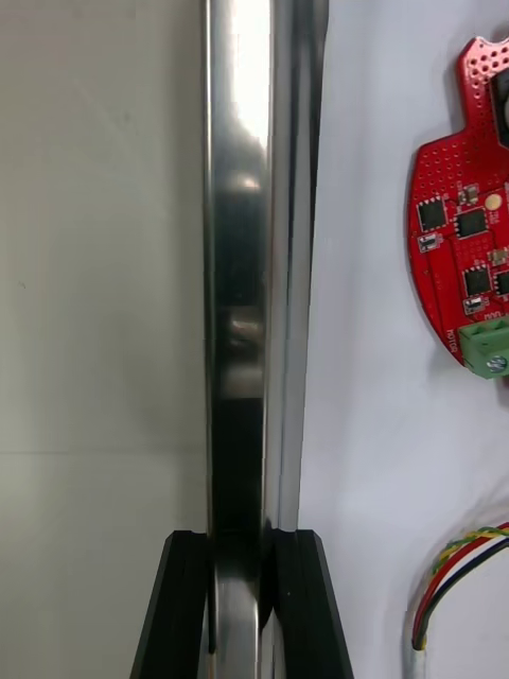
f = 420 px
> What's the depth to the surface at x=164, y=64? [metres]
0.093
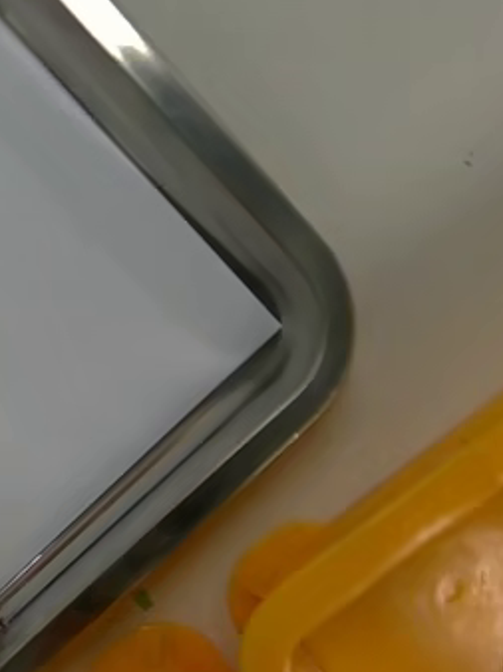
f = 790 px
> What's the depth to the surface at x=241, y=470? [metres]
0.242
